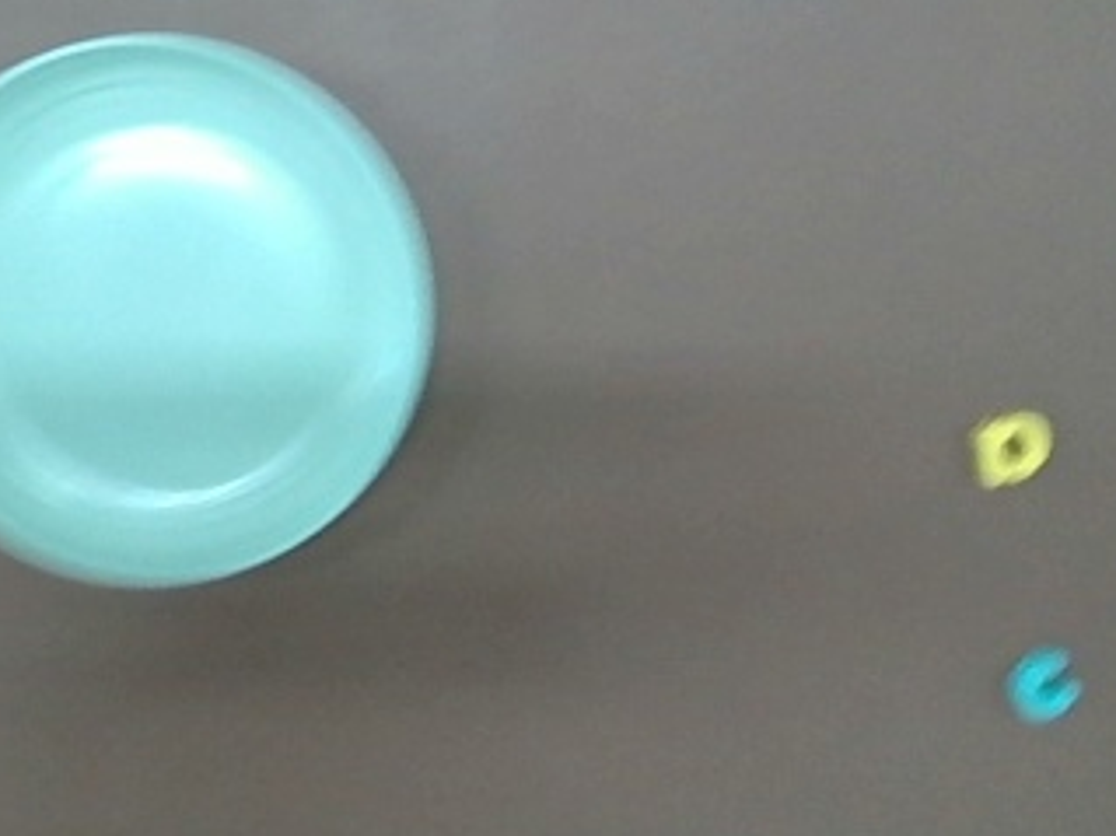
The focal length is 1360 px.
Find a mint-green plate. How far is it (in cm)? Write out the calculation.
Pixel: (148, 271)
Edge pixels: (148, 36), (148, 585)
Size in the image = 585 - 36 = 549 px
True size ≈ 20.0 cm
Depth = focal length · true size / size in the image = 1360 · 20.0 / 549 = 49.5 cm
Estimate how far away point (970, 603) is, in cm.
54.2
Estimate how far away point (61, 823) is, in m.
0.54
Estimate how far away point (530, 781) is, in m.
0.55
